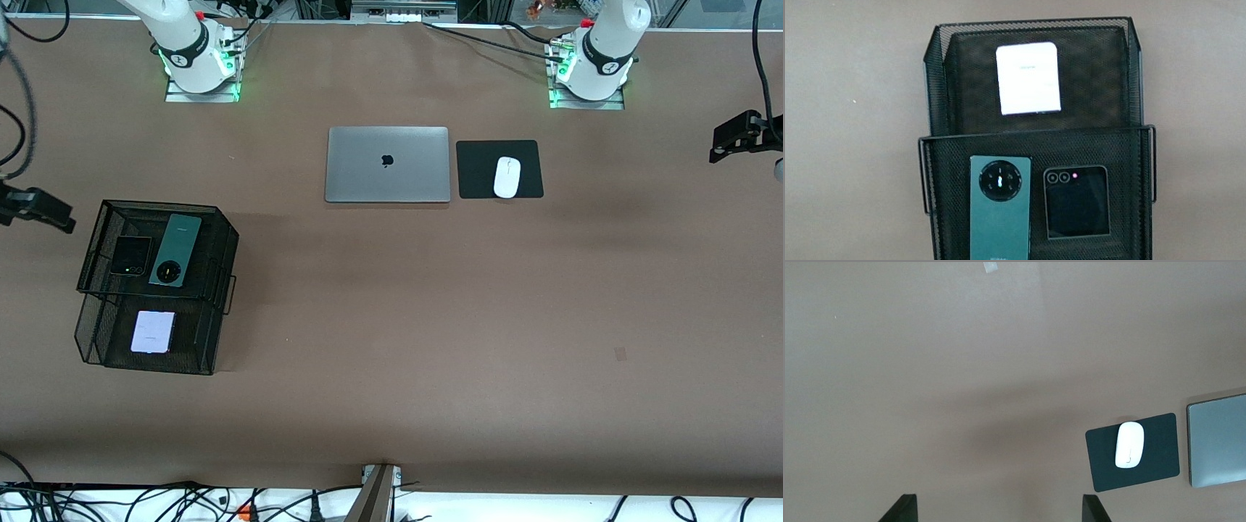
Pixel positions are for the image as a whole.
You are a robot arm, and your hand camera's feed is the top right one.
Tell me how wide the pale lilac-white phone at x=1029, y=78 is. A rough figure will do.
Looks like 9 cm.
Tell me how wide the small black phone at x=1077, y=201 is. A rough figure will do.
Looks like 7 cm.
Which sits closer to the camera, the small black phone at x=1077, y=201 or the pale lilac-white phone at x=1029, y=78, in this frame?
Closer: the small black phone
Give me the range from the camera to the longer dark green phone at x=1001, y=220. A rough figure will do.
Its depth is about 43 cm.
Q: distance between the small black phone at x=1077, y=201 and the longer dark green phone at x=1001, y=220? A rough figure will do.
It's about 9 cm.
